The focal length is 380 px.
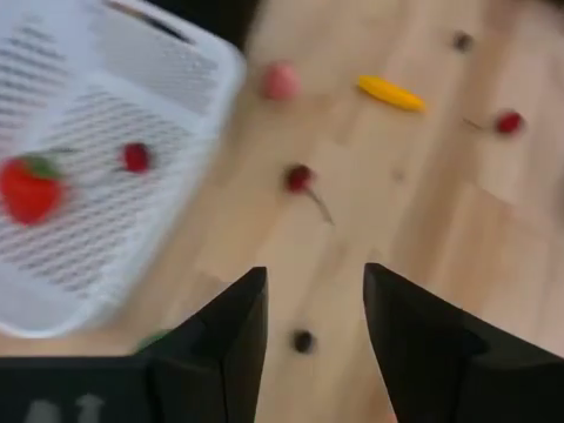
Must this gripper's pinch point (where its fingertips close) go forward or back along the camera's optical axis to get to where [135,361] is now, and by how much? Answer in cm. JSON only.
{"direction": "back", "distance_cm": 7.4}

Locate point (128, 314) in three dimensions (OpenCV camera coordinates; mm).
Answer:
(-103, 69, 254)

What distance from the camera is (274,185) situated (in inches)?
11.99

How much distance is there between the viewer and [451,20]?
0.402m

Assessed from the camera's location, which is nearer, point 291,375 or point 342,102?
point 291,375

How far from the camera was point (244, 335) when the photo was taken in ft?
0.235

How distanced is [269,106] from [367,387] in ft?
0.767

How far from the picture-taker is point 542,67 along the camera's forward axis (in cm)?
39.9

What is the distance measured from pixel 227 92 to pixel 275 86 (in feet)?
0.319

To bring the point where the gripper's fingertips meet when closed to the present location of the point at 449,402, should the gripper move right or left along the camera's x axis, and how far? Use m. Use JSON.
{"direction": "right", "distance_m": 0.019}

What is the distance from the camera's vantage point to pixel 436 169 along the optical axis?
1.095 ft

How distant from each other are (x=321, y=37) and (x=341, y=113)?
86mm

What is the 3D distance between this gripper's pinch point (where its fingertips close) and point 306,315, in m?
0.172

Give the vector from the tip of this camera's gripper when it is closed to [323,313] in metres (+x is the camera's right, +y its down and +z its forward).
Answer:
(0.021, 0.053, 0.166)

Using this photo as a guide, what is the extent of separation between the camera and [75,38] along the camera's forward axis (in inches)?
10.76

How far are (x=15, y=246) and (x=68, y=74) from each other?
135mm

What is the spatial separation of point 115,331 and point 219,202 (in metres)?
0.115

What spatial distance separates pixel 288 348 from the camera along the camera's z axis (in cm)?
26.3

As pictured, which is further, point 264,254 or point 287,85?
point 287,85

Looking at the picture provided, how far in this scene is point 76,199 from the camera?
27.2 cm

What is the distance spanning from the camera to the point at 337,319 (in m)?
0.275

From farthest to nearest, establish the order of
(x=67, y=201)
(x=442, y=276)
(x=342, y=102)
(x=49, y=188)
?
(x=342, y=102) > (x=442, y=276) > (x=67, y=201) > (x=49, y=188)

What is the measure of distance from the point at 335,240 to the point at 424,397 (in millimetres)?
226

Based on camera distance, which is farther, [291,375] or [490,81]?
[490,81]

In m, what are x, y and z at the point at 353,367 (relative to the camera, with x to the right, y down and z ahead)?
(0.050, 0.109, 0.265)

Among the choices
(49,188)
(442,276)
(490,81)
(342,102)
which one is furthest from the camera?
(490,81)

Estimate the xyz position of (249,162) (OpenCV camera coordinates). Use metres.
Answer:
(-0.026, -0.039, 0.308)
